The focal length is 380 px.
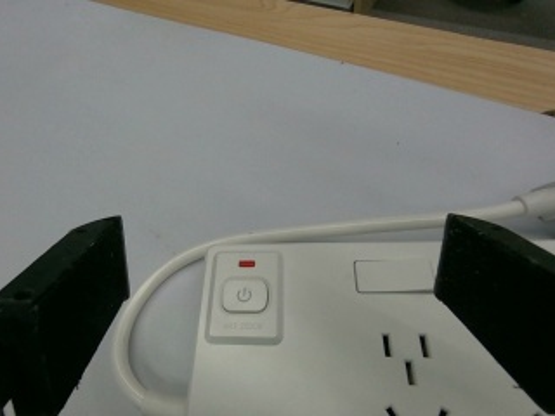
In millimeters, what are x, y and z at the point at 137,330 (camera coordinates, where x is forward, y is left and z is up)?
(166, 64, -56)

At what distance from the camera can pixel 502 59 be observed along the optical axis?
0.29 metres

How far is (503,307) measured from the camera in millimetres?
81

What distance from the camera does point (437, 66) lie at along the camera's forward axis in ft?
0.96

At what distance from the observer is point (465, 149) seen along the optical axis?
217mm

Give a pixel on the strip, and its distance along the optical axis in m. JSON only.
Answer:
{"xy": [333, 347], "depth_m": 0.135}

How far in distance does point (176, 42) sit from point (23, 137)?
13.6 centimetres

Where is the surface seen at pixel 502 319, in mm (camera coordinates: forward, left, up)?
(82, -47, -23)

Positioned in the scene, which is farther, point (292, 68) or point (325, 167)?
point (292, 68)

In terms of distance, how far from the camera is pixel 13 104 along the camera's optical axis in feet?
0.87

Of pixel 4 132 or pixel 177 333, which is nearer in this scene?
pixel 177 333

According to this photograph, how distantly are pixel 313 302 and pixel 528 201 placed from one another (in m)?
0.10

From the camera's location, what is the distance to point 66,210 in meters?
0.21

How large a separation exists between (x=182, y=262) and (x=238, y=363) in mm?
65

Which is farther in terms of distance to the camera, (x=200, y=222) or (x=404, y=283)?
(x=200, y=222)

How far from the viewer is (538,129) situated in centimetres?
22.2

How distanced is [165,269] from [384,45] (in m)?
0.25

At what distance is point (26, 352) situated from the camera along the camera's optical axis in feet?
0.19
